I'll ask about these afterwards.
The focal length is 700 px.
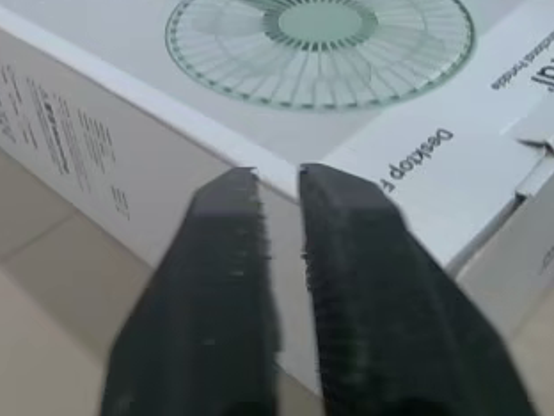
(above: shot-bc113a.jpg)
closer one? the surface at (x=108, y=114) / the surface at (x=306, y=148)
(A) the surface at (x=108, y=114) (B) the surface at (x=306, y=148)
(B) the surface at (x=306, y=148)
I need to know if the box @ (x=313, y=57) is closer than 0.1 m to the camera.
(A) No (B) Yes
(A) No
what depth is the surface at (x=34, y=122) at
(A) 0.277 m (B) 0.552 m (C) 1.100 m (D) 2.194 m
(A) 0.277 m
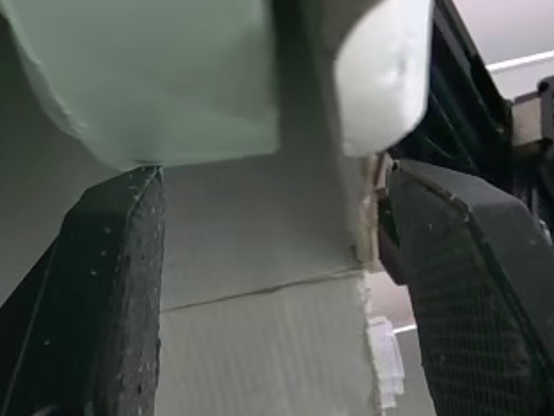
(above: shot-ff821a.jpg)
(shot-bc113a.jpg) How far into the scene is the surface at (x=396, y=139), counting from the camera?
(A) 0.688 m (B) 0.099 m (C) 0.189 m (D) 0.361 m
(C) 0.189 m
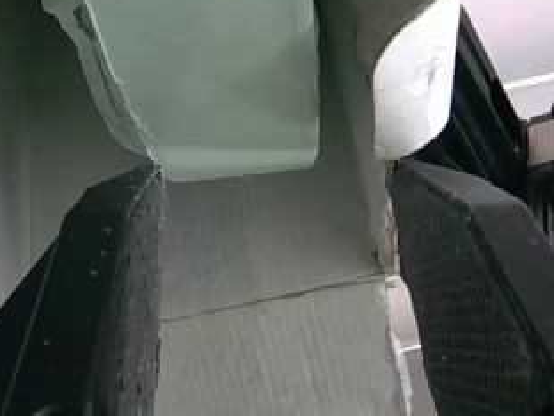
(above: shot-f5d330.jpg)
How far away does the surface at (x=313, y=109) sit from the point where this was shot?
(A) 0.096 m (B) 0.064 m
(A) 0.096 m
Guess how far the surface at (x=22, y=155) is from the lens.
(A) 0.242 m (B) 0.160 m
(B) 0.160 m
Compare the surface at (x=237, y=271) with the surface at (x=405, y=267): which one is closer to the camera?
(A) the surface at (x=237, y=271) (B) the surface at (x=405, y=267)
(B) the surface at (x=405, y=267)
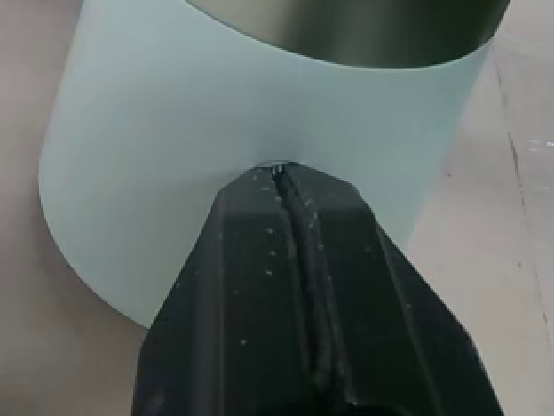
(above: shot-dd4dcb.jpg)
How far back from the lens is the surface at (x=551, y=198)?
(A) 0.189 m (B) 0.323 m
(A) 0.189 m
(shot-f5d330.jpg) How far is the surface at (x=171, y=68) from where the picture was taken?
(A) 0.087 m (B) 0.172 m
(A) 0.087 m
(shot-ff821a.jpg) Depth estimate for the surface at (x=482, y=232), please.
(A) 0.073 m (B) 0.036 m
(A) 0.073 m
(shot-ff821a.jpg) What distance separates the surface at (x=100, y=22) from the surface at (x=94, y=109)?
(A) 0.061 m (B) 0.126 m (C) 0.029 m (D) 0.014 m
(D) 0.014 m
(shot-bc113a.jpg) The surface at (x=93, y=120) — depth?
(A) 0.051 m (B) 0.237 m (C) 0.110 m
(B) 0.237 m
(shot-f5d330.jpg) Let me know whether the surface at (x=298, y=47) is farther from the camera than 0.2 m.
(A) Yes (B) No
(B) No
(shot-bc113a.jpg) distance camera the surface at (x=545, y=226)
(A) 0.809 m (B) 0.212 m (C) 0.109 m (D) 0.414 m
(B) 0.212 m
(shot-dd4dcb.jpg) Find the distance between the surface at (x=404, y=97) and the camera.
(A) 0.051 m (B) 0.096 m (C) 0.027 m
(B) 0.096 m
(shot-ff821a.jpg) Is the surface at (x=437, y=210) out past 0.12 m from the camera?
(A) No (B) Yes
(A) No
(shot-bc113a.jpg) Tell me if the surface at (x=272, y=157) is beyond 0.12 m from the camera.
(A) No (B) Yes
(B) Yes
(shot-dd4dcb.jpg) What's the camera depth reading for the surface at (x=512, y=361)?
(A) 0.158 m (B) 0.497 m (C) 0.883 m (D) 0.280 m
(A) 0.158 m
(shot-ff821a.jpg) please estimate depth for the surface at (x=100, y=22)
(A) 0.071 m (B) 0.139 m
(A) 0.071 m
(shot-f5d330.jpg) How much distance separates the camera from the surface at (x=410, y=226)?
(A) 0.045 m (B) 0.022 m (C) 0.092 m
(C) 0.092 m
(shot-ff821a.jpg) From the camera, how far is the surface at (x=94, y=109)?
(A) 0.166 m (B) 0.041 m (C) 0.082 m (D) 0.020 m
(C) 0.082 m
